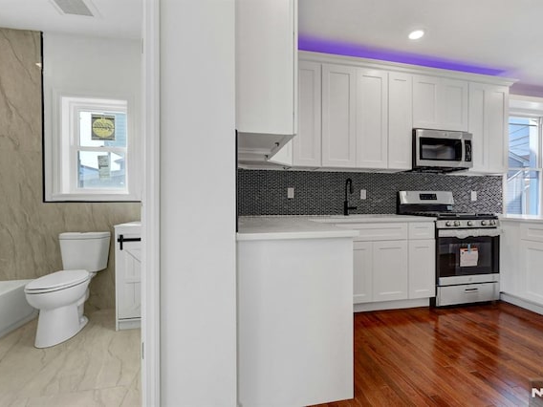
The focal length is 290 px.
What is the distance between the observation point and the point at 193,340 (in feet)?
4.15

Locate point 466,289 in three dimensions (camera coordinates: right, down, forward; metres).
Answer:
(1.98, 0.87, 2.89)

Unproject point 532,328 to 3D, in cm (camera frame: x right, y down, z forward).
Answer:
(218, 104, 235)

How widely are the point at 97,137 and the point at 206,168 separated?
7.77 feet

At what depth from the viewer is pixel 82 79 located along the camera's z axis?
286cm

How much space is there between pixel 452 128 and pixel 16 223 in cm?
452

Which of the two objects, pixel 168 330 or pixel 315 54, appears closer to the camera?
pixel 168 330

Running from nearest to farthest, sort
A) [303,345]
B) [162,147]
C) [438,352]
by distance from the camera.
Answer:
[162,147] < [303,345] < [438,352]

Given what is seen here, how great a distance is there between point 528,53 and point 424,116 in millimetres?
1238

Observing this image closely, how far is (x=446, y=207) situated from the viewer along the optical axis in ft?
11.4

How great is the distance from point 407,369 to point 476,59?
333 centimetres

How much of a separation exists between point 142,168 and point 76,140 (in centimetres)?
220

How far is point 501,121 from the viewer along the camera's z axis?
334 cm

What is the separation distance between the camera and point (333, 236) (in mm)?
1462

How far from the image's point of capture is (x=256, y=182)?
3086mm

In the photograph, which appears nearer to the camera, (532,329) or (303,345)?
(303,345)

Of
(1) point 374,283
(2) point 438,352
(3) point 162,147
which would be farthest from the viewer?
(1) point 374,283

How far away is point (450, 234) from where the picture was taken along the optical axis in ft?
9.34

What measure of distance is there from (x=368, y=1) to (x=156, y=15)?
1.81 meters

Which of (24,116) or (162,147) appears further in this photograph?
(24,116)

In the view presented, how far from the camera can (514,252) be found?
2.87m

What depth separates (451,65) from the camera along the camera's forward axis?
3351mm

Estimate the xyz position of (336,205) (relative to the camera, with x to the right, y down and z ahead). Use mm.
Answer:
(726, 27, 3237)
